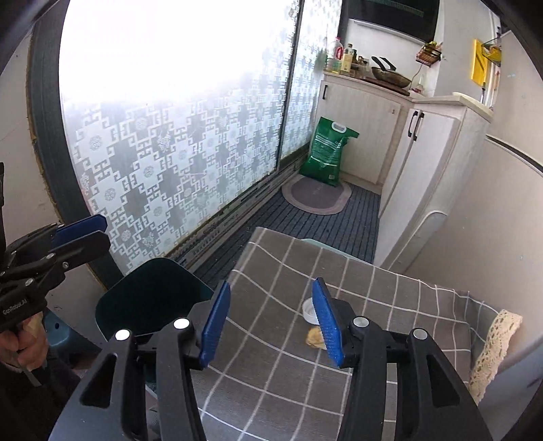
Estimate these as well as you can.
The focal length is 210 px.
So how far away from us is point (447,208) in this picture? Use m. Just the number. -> 0.391
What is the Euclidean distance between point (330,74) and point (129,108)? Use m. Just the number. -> 1.235
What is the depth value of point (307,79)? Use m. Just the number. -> 1.008
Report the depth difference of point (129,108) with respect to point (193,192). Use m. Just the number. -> -0.302
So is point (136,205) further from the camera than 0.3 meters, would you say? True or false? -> True
